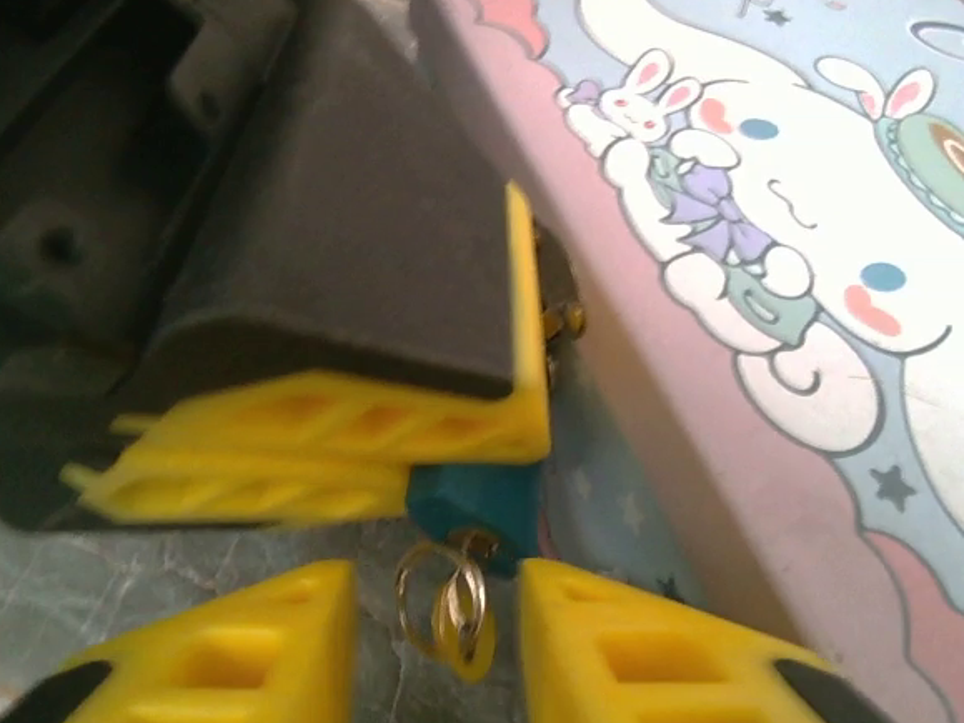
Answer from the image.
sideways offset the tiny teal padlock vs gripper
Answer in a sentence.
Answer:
The TCP must translate sideways to align with the tiny teal padlock, by 0.5 cm to the right.
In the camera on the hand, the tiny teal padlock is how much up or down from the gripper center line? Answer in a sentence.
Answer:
In tool coordinates, the vertical delta from the gripper's pointing axis to the tiny teal padlock is 1.4 cm up.
